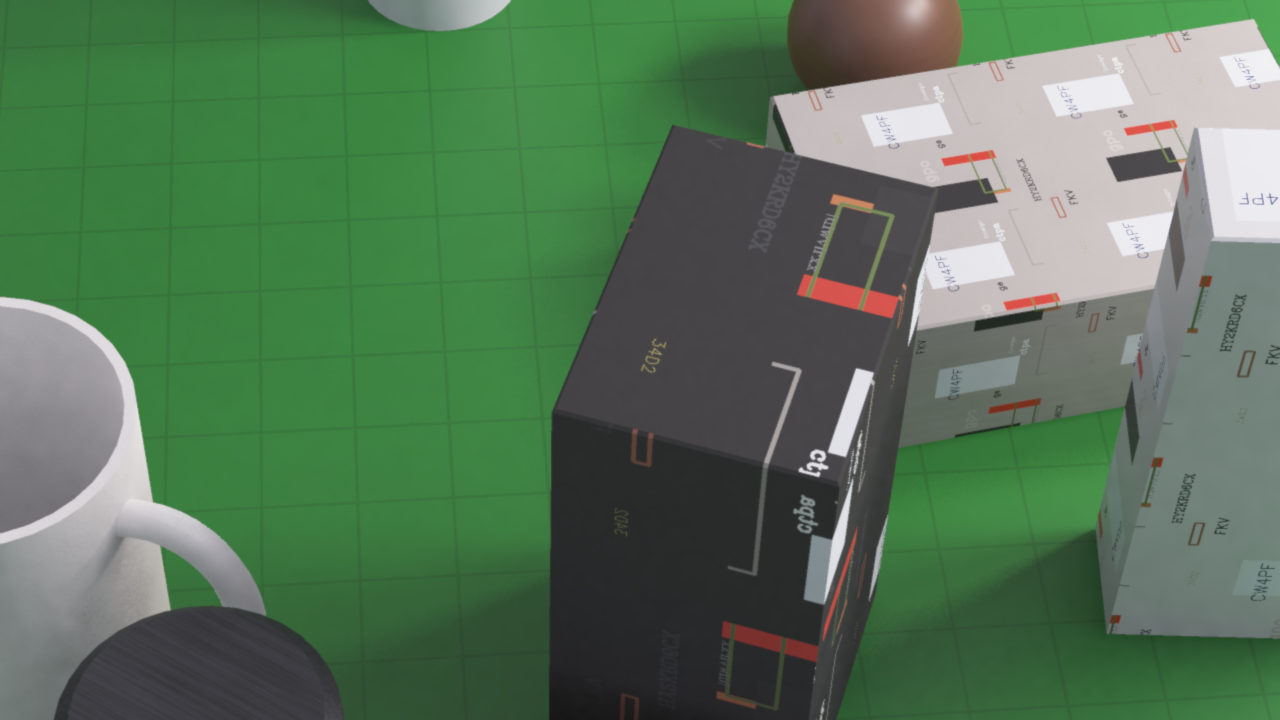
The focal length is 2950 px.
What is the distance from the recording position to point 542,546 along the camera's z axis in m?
0.85

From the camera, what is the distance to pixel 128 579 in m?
0.76

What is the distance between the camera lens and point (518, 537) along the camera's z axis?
855mm

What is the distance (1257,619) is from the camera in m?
0.83

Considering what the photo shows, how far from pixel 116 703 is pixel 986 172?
0.33m

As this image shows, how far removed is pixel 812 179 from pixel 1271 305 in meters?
0.12

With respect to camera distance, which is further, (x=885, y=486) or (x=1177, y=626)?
(x=1177, y=626)

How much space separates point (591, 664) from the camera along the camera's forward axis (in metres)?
0.74

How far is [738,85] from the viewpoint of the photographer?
0.97 m

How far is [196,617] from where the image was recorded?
2.254ft

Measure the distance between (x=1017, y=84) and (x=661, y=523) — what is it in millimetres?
271

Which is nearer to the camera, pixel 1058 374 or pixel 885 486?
pixel 885 486

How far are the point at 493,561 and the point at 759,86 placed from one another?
0.21m

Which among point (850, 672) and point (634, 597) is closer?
point (634, 597)

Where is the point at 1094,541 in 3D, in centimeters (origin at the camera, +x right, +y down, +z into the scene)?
(13.2, 5.3, 86.0)

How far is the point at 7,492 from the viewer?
825mm

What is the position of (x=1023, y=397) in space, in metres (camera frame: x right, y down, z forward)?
(0.114, 0.011, 0.875)
